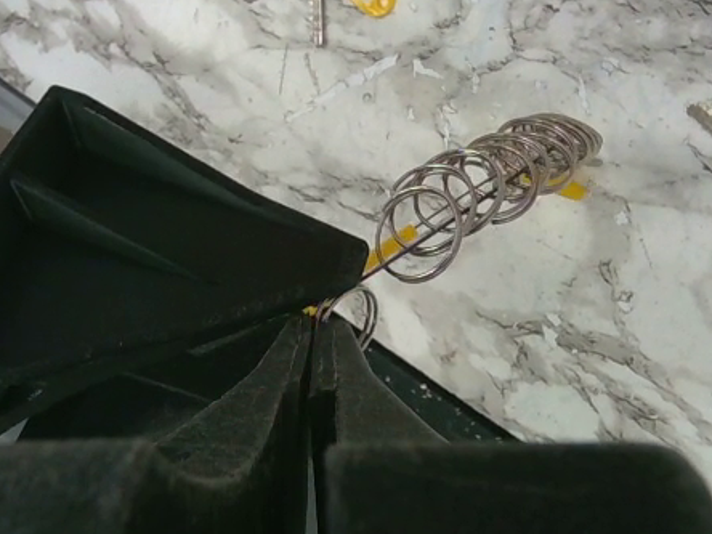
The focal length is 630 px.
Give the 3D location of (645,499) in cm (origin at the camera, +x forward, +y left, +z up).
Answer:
(3.3, -1.5, -1.2)

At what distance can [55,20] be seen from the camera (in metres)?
0.513

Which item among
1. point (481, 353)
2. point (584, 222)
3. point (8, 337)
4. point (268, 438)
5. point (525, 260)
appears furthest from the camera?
point (481, 353)

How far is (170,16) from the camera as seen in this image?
1.432ft

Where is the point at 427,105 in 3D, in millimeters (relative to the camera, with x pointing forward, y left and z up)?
(348, -39, 90)

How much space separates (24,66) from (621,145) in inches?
20.24

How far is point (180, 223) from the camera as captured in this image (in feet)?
0.454

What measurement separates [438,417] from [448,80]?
0.213 m

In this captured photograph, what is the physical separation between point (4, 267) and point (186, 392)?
75 millimetres

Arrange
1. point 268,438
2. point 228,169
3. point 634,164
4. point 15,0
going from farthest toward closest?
1. point 15,0
2. point 228,169
3. point 634,164
4. point 268,438

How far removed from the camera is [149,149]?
0.455 feet

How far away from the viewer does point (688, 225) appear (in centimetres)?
29.2

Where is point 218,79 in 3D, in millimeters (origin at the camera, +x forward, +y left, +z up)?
(430, 95, 129)

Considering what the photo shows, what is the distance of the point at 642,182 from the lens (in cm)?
29.8

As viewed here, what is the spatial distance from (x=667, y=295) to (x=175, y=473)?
0.317m

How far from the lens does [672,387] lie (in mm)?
321

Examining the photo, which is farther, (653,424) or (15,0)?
(15,0)

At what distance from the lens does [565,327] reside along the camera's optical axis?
1.129ft

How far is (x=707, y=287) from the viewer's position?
0.297 meters

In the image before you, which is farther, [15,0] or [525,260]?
[15,0]

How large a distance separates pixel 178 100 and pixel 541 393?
32.0cm

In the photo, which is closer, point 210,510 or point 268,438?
point 210,510
